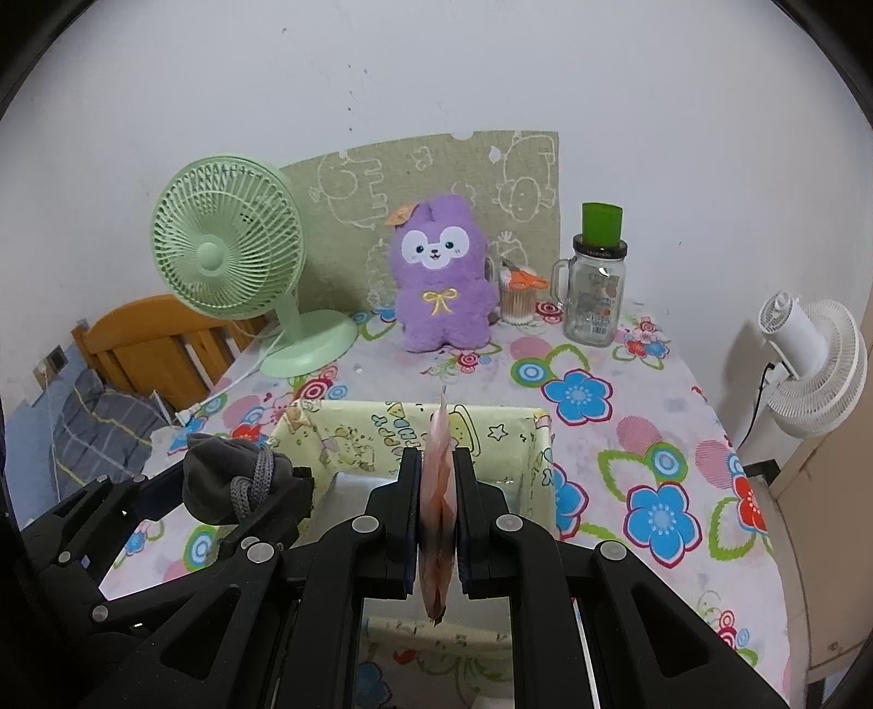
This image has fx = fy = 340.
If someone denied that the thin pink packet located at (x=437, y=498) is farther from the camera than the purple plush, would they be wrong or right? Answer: Right
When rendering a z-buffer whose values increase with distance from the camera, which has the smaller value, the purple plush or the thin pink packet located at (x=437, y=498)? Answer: The thin pink packet
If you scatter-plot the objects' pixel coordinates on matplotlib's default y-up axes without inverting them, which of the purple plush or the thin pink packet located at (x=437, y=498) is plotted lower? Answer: The purple plush
